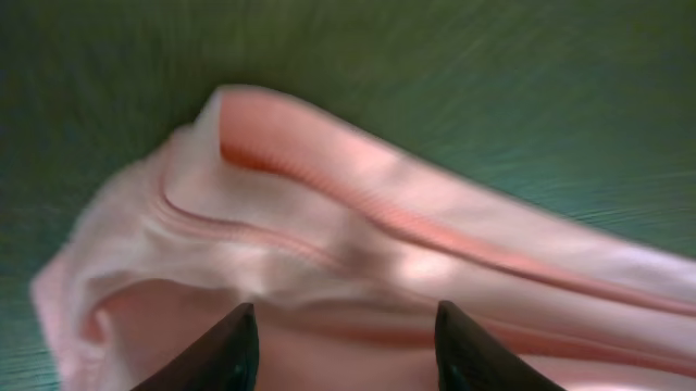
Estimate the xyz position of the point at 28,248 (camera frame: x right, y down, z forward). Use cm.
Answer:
(-8.9, 1.4, 9.7)

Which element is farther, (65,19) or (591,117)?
(591,117)

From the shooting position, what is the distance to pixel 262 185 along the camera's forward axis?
0.091m

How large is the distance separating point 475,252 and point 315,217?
4.9 centimetres

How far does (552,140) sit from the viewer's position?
0.109m

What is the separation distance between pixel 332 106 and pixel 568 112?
2.85 inches

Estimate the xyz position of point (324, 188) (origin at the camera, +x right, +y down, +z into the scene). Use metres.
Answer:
(-0.007, -0.002, 0.095)

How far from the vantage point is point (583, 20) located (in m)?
0.103

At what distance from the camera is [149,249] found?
3.55 inches

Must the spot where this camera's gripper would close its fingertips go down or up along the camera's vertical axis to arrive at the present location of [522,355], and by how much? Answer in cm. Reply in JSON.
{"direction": "down", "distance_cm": 1.8}

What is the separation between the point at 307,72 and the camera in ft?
0.318

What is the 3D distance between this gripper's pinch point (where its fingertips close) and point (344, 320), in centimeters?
0.6

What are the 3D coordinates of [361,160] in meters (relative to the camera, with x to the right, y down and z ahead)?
(0.003, -0.010, 0.095)

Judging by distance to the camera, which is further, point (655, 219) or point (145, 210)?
point (655, 219)

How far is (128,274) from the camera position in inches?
3.59

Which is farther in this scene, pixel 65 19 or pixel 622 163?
pixel 622 163

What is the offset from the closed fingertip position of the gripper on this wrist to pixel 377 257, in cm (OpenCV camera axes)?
(0.9, -1.7, 0.3)

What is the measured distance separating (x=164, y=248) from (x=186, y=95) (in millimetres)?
41

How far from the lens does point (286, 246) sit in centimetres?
9.4

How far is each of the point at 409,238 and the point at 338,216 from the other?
0.070 ft

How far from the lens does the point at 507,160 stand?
10.8 cm

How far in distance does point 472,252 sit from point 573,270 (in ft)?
0.118

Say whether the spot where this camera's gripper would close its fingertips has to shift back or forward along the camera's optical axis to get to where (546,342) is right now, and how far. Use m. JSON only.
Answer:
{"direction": "forward", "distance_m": 0.019}

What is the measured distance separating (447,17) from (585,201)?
0.073 metres

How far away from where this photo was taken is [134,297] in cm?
9.2
